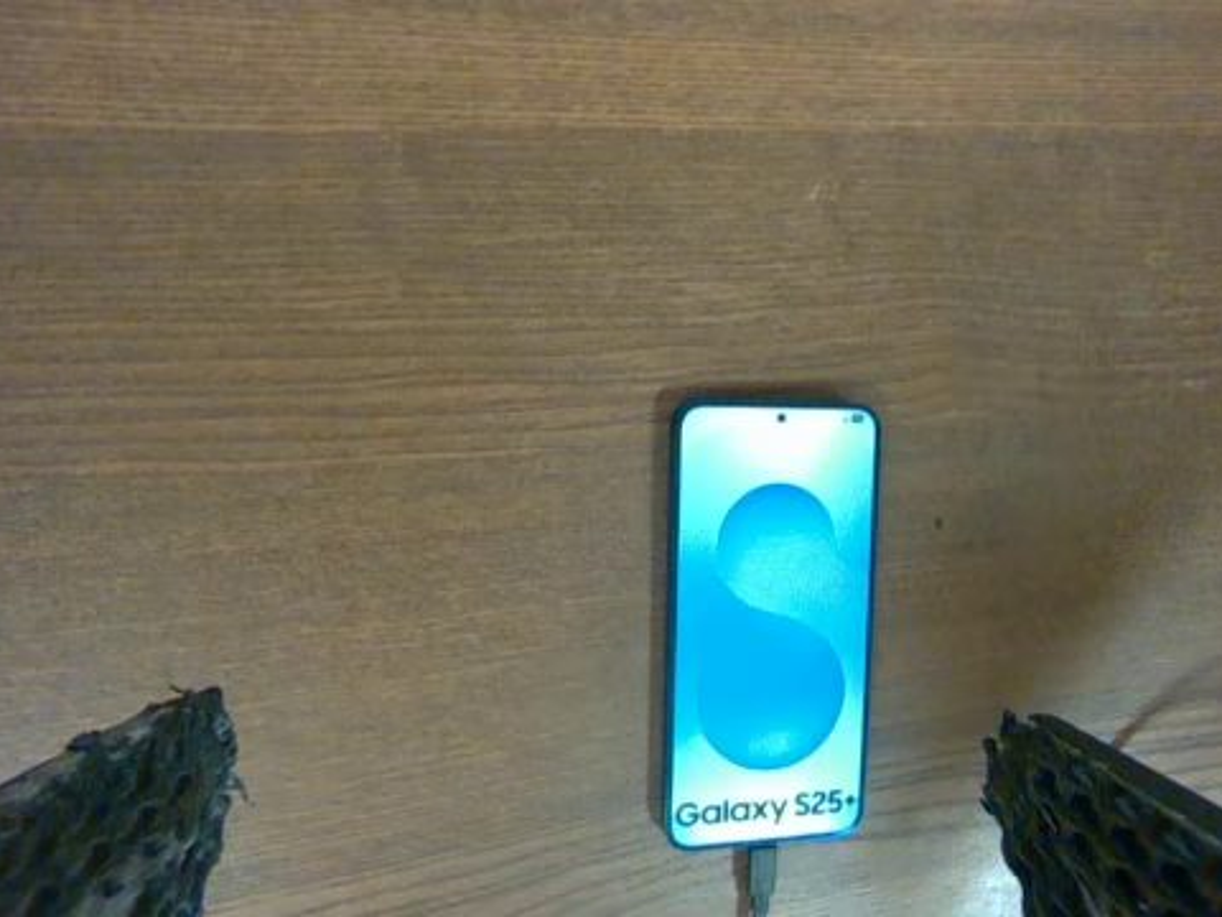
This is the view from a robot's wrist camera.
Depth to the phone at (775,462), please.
Approximately 28.8 centimeters.
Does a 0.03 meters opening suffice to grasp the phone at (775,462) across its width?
No.
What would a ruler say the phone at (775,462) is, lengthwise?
15.7 centimeters or so.
